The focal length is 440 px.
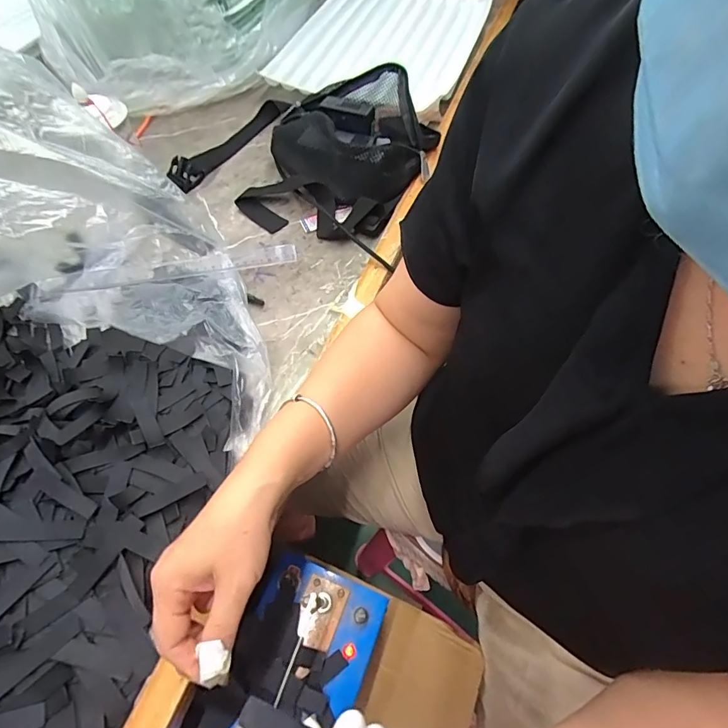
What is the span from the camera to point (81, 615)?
34.5cm

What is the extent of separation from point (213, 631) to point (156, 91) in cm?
79.4

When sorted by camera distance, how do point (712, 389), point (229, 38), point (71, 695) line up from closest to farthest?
point (712, 389) → point (71, 695) → point (229, 38)

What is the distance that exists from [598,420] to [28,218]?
538mm

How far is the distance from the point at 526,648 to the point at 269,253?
1.762ft

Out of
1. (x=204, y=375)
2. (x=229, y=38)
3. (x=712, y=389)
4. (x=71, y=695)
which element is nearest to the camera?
(x=712, y=389)

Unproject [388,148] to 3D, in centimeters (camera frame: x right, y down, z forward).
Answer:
(3.2, -28.5, 58.1)

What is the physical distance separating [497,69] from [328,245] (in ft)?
1.230

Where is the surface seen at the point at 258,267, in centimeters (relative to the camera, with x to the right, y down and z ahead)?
(-13.5, -12.3, 55.9)

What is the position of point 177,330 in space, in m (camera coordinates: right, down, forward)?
(-0.192, -0.034, 0.450)

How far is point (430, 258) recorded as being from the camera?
0.315m

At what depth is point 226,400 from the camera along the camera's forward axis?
1.503 feet

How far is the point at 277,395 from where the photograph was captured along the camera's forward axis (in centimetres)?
46.4

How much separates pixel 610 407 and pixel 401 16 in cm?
97.8

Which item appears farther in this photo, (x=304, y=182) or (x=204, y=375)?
(x=304, y=182)

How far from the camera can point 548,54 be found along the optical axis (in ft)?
0.684

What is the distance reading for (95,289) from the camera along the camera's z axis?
0.522m

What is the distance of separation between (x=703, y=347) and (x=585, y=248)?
0.065 metres

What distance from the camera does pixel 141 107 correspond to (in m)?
0.718

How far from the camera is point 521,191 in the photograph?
22.4 centimetres

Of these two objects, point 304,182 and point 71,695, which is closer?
point 71,695

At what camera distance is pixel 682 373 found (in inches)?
7.71
